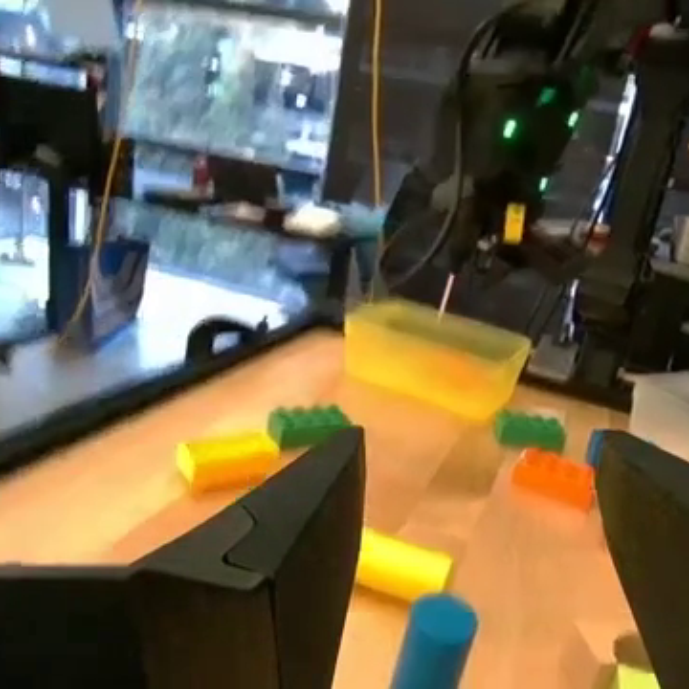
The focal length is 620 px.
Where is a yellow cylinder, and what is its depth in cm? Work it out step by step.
Location: (400, 567)
Opposite edges: (391, 596), (408, 543)
Size in pixels = √((408 − 391)² + (596 − 543)²) = 56 px
Physical size ≈ 3.0 cm
Depth = focal length × physical size / size in pixels = 620 × 3.0 / 56 = 33.2 cm
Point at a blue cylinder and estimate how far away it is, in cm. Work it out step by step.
Location: (439, 634)
Opposite edges: (404, 636), (468, 654)
Size in pixels = √((468 − 404)² + (654 − 636)²) = 66 px
Physical size ≈ 2.8 cm
Depth = focal length × physical size / size in pixels = 620 × 2.8 / 66 = 26.3 cm
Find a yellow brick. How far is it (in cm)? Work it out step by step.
Location: (222, 462)
Opposite edges: (179, 468), (278, 455)
Size in pixels = √((278 − 179)² + (468 − 455)²) = 100 px
Physical size ≈ 6.8 cm
Depth = focal length × physical size / size in pixels = 620 × 6.8 / 100 = 42.2 cm
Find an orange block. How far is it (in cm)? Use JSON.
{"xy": [546, 475], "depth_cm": 50.6}
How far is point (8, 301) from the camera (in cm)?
319.5
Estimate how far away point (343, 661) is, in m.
0.309
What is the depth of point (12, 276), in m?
3.518
